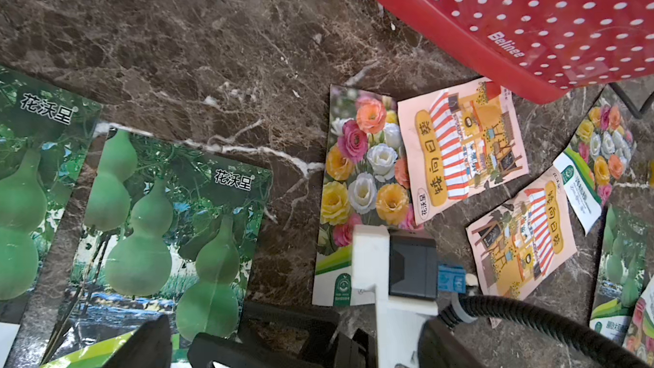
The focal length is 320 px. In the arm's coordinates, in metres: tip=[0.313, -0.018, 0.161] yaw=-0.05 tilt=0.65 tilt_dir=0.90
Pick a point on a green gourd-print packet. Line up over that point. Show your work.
Green gourd-print packet: at (176, 202)
Going straight down, the gripper lands at: (207, 242)
Offset right in the picture ≈ -0.020 m
Offset up in the picture ≈ 0.027 m
Picture right, in the arm's axes = (cos(yaw), sin(yaw)) = (cos(-0.05), sin(-0.05)) = (0.999, -0.050)
Picture up, in the arm's axes = (-sin(yaw), cos(yaw)) = (0.050, 0.999)
Move = offset right × picture right + offset up × picture up = -0.020 × (0.999, -0.050) + 0.027 × (0.050, 0.999) = (-0.019, 0.028) m
New position = tip + move = (0.313, -0.018) + (-0.019, 0.028) = (0.294, 0.010) m
Distance to move = √((-0.019)² + 0.028²) = 0.034 m
Lined up to begin with (within 0.02 m)? 0.034 ≥ 0.02, so no
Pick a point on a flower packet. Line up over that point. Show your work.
Flower packet: at (459, 124)
Going straight down, the gripper lands at: (207, 242)
Offset right in the picture ≈ 0.257 m
Offset up in the picture ≈ 0.091 m
Picture right, in the arm's axes = (cos(yaw), sin(yaw)) = (cos(-0.05), sin(-0.05)) = (0.999, -0.050)
Picture up, in the arm's axes = (-sin(yaw), cos(yaw)) = (0.050, 0.999)
Move = offset right × picture right + offset up × picture up = 0.257 × (0.999, -0.050) + 0.091 × (0.050, 0.999) = (0.261, 0.078) m
New position = tip + move = (0.313, -0.018) + (0.261, 0.078) = (0.574, 0.060) m
Distance to move = √(0.261² + 0.078²) = 0.272 m
Lined up to begin with (within 0.02 m)? 0.272 ≥ 0.02, so no
